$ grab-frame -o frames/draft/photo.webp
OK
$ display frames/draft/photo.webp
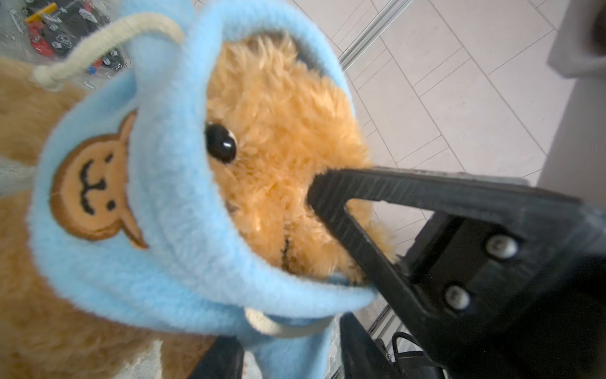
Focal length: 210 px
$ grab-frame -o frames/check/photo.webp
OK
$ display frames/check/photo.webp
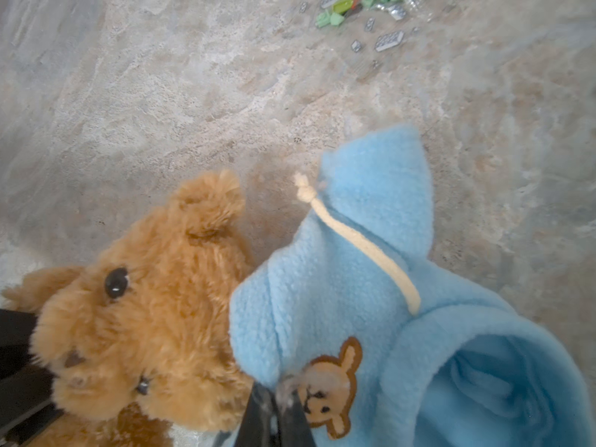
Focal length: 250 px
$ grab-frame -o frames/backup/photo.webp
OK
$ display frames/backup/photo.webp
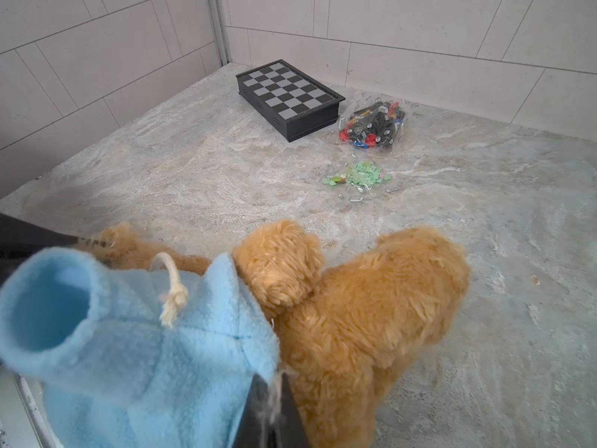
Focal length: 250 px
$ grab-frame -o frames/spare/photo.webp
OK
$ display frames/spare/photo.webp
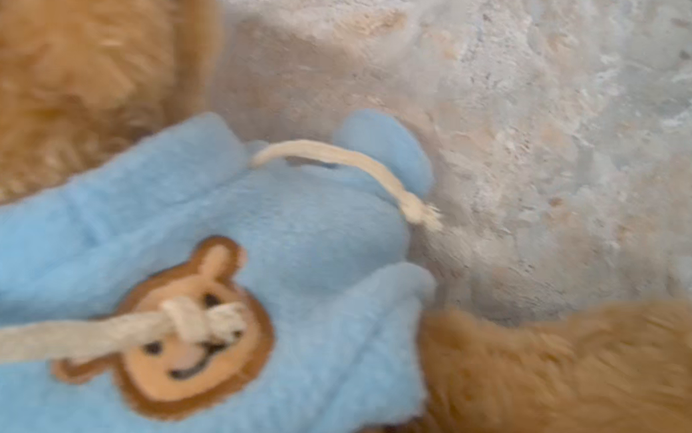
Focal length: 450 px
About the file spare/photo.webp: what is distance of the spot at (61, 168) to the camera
102 mm
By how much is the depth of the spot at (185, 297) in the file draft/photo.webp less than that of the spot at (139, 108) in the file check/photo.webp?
188 mm
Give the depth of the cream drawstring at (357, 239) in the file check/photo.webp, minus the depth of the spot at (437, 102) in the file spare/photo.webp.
-97 mm
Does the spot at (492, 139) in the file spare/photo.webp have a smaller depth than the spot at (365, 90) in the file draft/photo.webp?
Yes
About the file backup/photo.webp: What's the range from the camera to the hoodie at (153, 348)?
77 mm
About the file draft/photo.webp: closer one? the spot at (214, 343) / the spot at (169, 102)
The spot at (169, 102)
